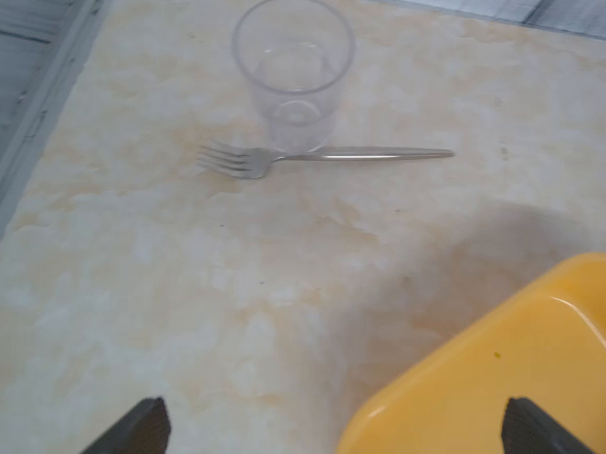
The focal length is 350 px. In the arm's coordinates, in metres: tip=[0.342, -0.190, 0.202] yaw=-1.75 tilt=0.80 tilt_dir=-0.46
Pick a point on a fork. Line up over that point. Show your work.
Fork: pixel (321, 157)
Where the gripper would land: (256, 347)
Offset right in the picture ≈ 0.050 m
Offset up in the picture ≈ 0.148 m
Picture right, in the arm's axes = (cos(yaw), sin(yaw)) = (cos(-1.75), sin(-1.75)) = (-0.178, -0.984)
Picture up, in the arm's axes = (-sin(yaw), cos(yaw)) = (0.984, -0.178)
Move = offset right * picture right + offset up * picture up = 0.050 * (-0.178, -0.984) + 0.148 * (0.984, -0.178) = (0.137, -0.076) m
Target = tip + move = (0.342, -0.190) + (0.137, -0.076) = (0.479, -0.266) m
Length of the move = sqrt(0.137^2 + (-0.076)^2) = 0.157 m
Lined up to begin with (within 0.02 m)? 0.157 >= 0.02, so no
